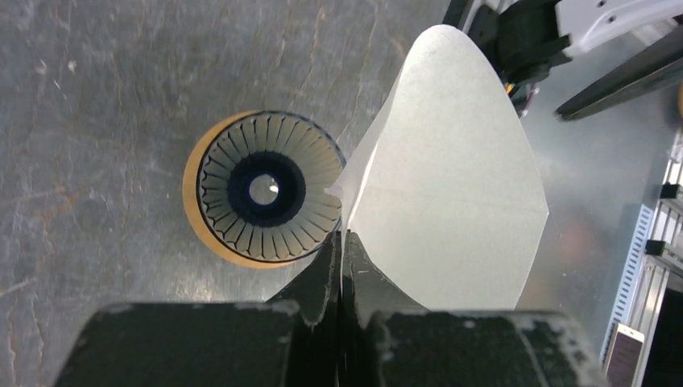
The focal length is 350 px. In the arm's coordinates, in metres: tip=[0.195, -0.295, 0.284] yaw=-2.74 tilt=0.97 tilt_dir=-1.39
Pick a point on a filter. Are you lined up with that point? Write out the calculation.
Filter: pixel (266, 160)
Going straight down, the gripper lands at: (292, 227)
Offset right in the picture ≈ -0.019 m
Offset up in the picture ≈ 0.052 m
Picture right, in the arm's axes = (cos(yaw), sin(yaw)) = (cos(-2.74), sin(-2.74)) = (-0.920, -0.391)
Picture up, in the arm's axes = (-sin(yaw), cos(yaw)) = (0.391, -0.920)
Move = offset right × picture right + offset up × picture up = -0.019 × (-0.920, -0.391) + 0.052 × (0.391, -0.920) = (0.038, -0.040) m
Target = tip + move = (0.195, -0.295) + (0.038, -0.040) = (0.233, -0.335) m
Distance to move = √(0.038² + (-0.040)²) = 0.055 m
Lined up (within 0.02 m)? 0.055 ≥ 0.02, so no
